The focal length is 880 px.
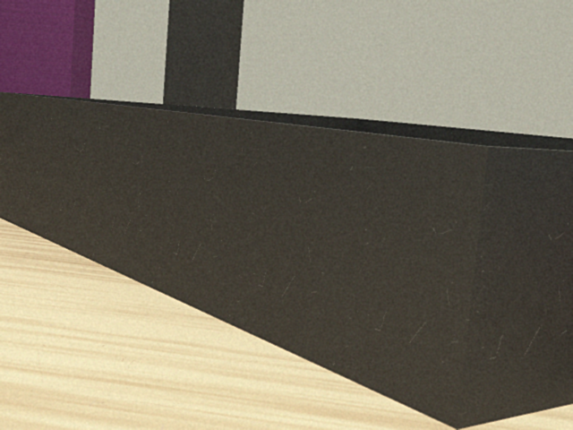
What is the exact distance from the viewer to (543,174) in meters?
0.237

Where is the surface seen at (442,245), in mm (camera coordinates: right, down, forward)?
(42, 8, 236)

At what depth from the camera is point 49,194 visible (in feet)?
1.519

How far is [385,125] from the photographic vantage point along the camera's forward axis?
68.5 cm

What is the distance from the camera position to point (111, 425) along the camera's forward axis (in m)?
0.215

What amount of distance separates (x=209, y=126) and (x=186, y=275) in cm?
6.0

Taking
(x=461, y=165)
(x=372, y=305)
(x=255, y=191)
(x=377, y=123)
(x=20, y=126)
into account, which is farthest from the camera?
(x=377, y=123)

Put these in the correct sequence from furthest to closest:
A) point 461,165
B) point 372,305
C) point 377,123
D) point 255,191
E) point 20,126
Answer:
1. point 377,123
2. point 20,126
3. point 255,191
4. point 372,305
5. point 461,165

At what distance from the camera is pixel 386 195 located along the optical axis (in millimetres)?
253

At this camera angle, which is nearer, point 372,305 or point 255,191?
point 372,305

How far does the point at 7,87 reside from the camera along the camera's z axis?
1646 mm

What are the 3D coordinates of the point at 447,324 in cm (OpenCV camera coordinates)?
(4.3, 2.9, 23.5)

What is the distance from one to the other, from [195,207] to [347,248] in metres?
0.092

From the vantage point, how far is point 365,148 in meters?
0.260

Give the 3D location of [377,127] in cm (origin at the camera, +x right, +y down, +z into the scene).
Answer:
(7.2, -6.9, 69.3)

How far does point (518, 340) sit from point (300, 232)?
80mm

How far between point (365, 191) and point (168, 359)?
81 mm

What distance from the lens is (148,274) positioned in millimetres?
373

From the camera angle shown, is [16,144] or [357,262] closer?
[357,262]

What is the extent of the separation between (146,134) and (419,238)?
0.168 meters

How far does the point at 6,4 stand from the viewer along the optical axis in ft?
5.344

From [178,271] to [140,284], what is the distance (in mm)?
32
